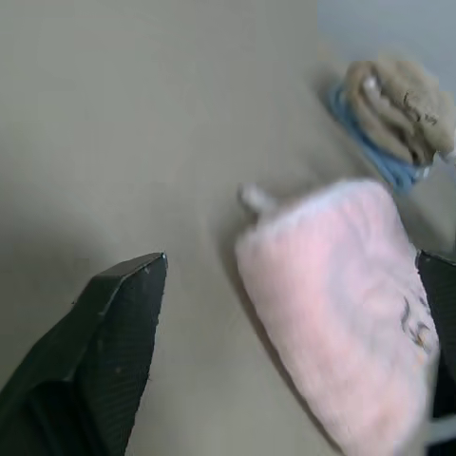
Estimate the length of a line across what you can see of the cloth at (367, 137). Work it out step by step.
Actual size ≈ 14.3 cm
Edges: (328, 96), (413, 184)
Apparent size = √((413 − 328)² + (184 − 96)²) = 122 px
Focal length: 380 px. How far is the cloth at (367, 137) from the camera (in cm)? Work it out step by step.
Depth = focal length × actual size ÷ apparent size = 380 × 14.3 ÷ 122 = 44.5 cm
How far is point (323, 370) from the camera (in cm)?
17.2
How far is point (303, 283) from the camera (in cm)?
17.5
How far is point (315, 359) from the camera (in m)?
0.172
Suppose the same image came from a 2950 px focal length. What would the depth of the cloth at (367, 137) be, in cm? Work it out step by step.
Depth = focal length × actual size ÷ apparent size = 2950 × 14.3 ÷ 122 = 345.8 cm
